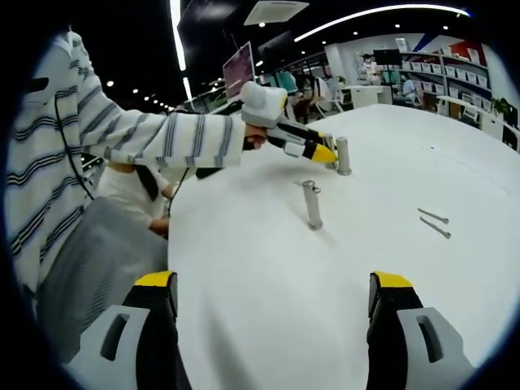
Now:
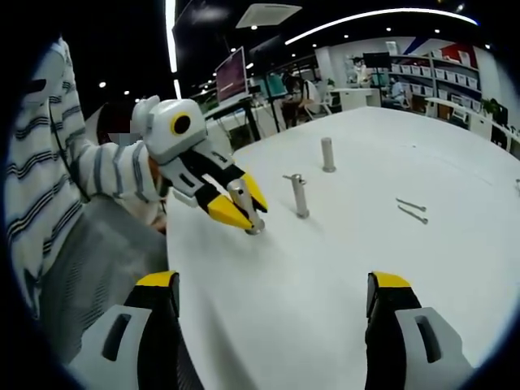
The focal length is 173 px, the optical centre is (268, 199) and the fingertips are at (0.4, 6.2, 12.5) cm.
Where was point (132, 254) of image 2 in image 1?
[131, 257]
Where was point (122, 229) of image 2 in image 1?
[121, 233]
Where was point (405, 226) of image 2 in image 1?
[426, 240]
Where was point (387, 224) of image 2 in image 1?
[409, 239]
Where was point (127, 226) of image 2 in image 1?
[126, 230]
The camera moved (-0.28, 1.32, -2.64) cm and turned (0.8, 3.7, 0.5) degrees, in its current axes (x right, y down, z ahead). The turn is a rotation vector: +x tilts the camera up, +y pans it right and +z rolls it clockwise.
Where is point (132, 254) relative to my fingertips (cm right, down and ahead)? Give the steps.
Same point in image 1: (131, 257)
Lens distortion: too large to triangulate
Depth by eye ≈ 20.0 cm
Right of the camera ≈ -21.5 cm
Down from the camera ≈ 8.8 cm
From the fingertips = (right, down, depth) - fingertips = (-21.5, 8.8, 20.0) - (0.4, 6.2, 12.5) = (-21.9, 2.6, 7.5) cm
Is that point where the fingertips would close? no
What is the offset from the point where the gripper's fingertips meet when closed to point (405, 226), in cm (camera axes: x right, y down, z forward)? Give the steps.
Same point in image 1: (426, 240)
Lens distortion: too large to triangulate
Depth by eye ≈ 16.7 cm
Right of the camera ≈ 17.4 cm
Down from the camera ≈ 3.5 cm
From the fingertips = (right, down, depth) - fingertips = (17.4, 3.5, 16.7) - (0.4, 6.2, 12.5) = (17.0, -2.7, 4.2) cm
Is that point where the fingertips would close? no
